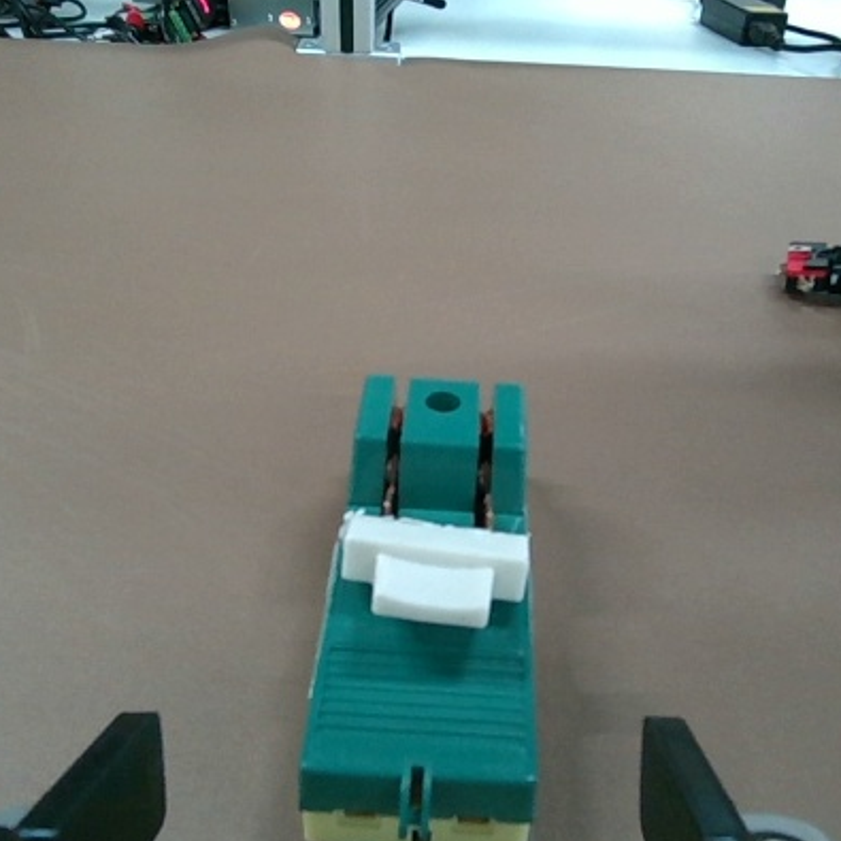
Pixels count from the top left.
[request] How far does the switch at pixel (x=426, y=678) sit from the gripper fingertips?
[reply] 0.8 in
